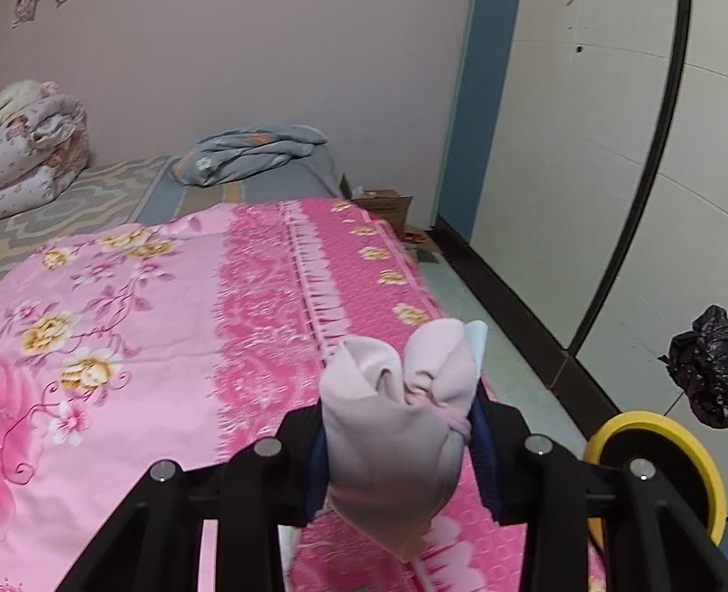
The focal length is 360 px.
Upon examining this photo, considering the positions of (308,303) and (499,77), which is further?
(499,77)

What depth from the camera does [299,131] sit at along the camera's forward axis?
1330 millimetres

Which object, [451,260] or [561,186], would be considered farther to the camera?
[451,260]

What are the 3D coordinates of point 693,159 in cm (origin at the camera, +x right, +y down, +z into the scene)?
(75.3, -31.9, 51.6)

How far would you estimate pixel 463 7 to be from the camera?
49.42 inches

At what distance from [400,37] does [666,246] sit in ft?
4.587

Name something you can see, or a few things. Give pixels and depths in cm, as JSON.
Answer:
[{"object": "bed", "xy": [139, 313], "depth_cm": 44.5}, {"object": "knotted pink bag", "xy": [401, 430], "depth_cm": 8.7}]

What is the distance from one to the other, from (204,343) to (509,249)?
1196mm

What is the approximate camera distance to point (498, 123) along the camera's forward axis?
4.116 feet

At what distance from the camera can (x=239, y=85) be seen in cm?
131.7

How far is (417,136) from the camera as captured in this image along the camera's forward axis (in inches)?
64.39

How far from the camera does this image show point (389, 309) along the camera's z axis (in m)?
0.505

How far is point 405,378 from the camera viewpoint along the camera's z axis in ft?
0.328

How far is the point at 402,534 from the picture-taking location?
0.096m

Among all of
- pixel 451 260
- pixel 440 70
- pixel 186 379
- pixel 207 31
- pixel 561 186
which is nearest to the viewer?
pixel 186 379

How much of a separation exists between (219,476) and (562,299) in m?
1.189

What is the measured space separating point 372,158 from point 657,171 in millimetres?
1292

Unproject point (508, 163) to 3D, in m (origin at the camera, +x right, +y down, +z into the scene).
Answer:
(0.553, -0.519, 1.245)
